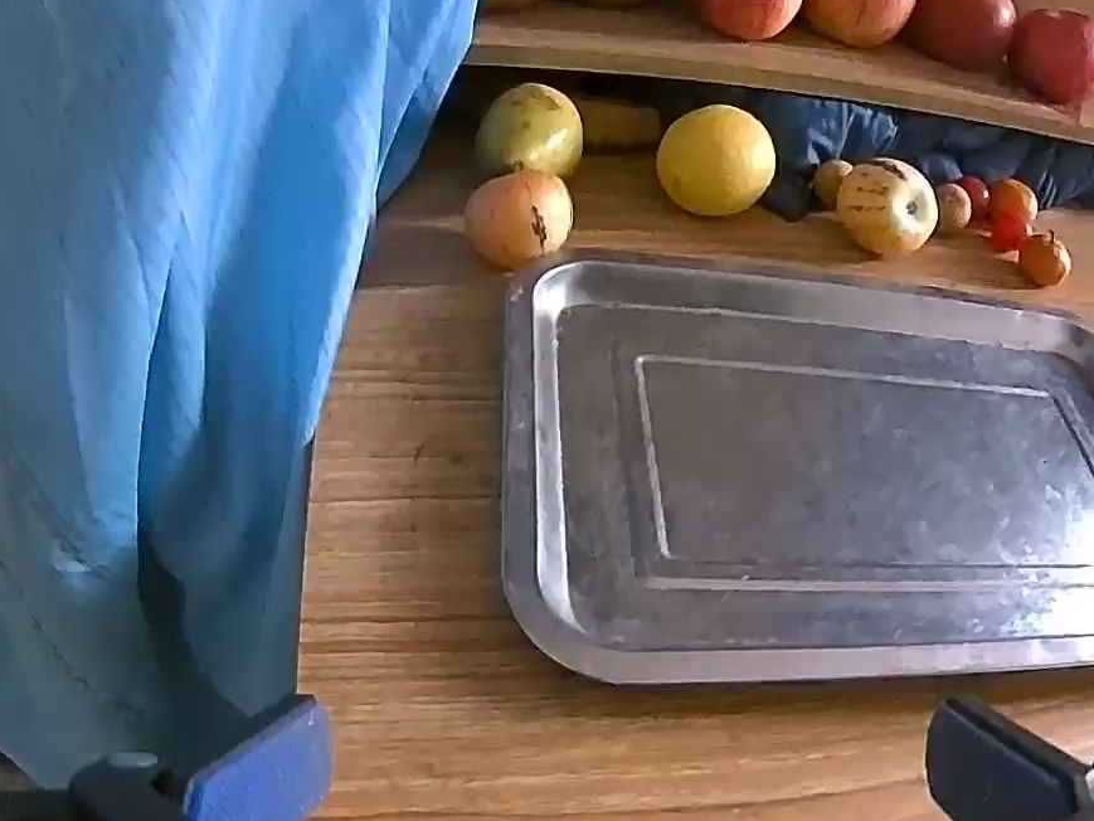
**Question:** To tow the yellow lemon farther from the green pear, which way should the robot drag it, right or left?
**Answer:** right

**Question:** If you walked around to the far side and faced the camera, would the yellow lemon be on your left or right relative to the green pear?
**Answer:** left

